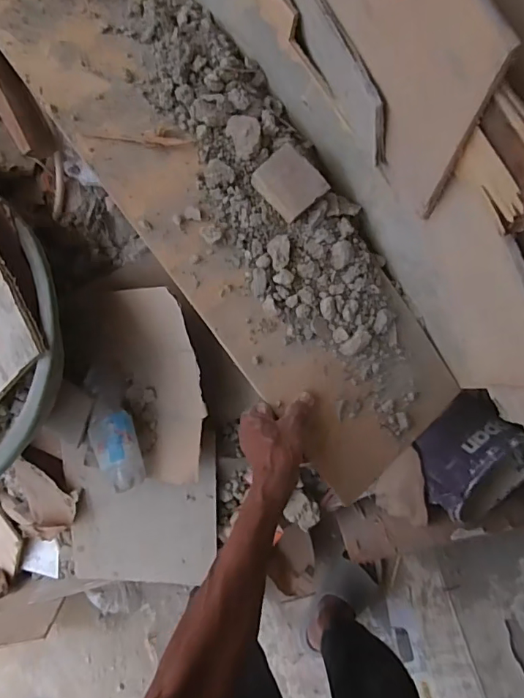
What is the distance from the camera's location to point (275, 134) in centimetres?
62.9

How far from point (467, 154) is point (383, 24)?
11.9 cm

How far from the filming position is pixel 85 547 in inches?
32.00

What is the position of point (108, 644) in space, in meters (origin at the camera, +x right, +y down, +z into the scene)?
(-0.419, 0.809, 1.282)

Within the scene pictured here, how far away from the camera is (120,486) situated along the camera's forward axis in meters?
0.700

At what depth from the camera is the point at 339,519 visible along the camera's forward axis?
878mm

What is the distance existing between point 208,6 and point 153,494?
0.710m

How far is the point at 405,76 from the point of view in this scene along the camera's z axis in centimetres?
39.5

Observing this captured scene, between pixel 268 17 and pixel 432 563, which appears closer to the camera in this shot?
pixel 268 17

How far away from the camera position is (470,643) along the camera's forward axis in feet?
3.422

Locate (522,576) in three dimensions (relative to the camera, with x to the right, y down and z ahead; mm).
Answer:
(568, 501, 1055)

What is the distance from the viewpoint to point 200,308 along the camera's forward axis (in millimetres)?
575

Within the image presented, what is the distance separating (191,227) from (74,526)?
550mm

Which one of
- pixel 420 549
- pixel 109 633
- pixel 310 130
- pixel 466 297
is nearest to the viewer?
pixel 466 297

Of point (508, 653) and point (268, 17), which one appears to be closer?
point (268, 17)

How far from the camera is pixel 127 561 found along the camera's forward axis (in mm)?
824

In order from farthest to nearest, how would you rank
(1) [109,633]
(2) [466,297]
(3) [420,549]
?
(1) [109,633] → (3) [420,549] → (2) [466,297]

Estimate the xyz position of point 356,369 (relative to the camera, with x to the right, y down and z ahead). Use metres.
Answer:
(0.118, 0.028, 0.616)

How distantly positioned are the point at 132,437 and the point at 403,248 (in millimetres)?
466

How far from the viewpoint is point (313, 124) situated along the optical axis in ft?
2.041

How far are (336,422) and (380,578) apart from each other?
671 millimetres

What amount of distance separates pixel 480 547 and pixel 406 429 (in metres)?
0.639

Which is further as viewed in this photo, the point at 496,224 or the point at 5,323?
the point at 5,323
